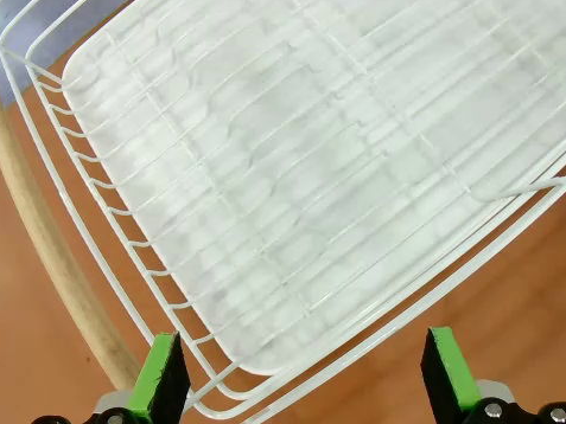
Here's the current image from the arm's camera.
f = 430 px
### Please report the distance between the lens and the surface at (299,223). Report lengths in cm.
29.7 cm.

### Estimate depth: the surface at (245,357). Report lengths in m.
0.290 m.

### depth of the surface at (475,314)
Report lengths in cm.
27.2 cm.

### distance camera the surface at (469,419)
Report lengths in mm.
89 mm.

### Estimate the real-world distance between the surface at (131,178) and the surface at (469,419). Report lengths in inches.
11.7 in.

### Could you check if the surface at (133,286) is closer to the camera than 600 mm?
Yes.

